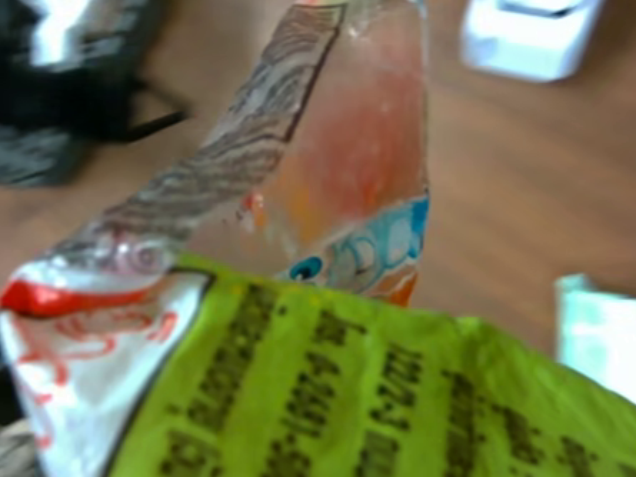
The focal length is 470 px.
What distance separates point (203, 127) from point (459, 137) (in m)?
0.304

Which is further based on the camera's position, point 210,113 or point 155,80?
point 155,80

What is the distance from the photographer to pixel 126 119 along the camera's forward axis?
1.271ft

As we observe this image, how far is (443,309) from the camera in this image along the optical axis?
0.437 metres

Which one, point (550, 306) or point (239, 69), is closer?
point (550, 306)

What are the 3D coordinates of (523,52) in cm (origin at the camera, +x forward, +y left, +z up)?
(40.9, -18.1, 16.5)

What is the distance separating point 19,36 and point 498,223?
436 millimetres

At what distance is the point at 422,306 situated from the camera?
44.4 centimetres

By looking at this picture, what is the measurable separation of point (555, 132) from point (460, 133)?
0.083 meters

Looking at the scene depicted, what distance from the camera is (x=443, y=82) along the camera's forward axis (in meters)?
0.470

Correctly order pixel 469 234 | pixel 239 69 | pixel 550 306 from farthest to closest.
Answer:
pixel 239 69
pixel 469 234
pixel 550 306

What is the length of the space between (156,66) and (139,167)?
0.142m

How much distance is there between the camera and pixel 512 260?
423 millimetres

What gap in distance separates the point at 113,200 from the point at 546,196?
20.06 inches

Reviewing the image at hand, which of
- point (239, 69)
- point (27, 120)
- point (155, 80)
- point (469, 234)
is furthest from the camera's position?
point (155, 80)

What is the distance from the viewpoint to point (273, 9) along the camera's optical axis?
55.9 centimetres

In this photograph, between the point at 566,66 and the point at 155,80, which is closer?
the point at 566,66

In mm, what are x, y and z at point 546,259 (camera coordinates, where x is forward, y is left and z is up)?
(414, -202, -18)

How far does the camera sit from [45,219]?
0.643 meters

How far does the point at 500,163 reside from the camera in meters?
0.439

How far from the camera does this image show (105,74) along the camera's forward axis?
37.8 centimetres

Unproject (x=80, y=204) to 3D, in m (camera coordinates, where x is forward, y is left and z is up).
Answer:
(0.622, 0.324, 0.046)

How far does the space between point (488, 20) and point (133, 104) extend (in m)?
0.316
